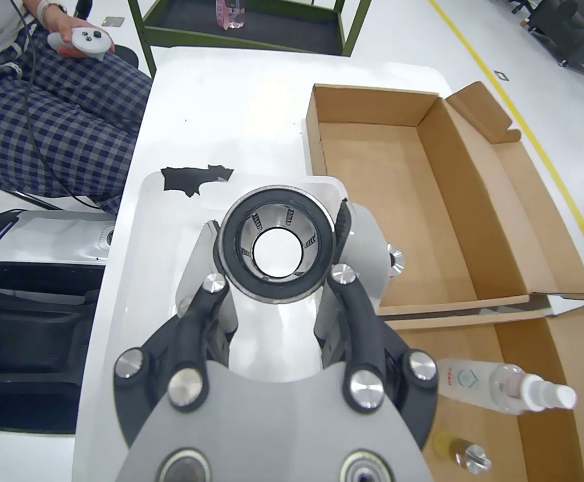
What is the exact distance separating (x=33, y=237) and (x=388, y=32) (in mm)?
2385

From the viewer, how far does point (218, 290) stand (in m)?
0.09

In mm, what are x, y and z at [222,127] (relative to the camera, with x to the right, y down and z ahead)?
(-115, -182, 367)

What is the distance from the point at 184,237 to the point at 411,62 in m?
2.02

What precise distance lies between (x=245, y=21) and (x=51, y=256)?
37.14 inches

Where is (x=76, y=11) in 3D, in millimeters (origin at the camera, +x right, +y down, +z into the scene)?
(-547, -577, 488)

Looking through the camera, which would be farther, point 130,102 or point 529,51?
point 529,51

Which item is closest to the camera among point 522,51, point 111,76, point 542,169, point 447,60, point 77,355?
point 111,76

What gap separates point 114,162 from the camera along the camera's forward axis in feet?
1.34

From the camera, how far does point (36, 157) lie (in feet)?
1.18

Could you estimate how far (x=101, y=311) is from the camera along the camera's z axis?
25.5 cm

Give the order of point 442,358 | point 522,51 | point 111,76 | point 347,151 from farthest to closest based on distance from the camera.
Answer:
point 522,51 > point 111,76 > point 347,151 > point 442,358

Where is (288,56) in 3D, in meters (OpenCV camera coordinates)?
(-0.010, -0.372, 0.447)

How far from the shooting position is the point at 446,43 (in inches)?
68.69

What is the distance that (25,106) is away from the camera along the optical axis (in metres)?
0.34

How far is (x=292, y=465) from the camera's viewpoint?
0.05 meters

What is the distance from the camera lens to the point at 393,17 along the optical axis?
178.1 centimetres

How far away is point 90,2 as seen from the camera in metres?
0.48

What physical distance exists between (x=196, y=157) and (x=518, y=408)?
17.10 inches

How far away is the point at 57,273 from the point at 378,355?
681 millimetres

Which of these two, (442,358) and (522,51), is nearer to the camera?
(442,358)

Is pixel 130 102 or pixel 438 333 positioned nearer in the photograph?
pixel 438 333

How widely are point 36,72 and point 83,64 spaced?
8.5 cm
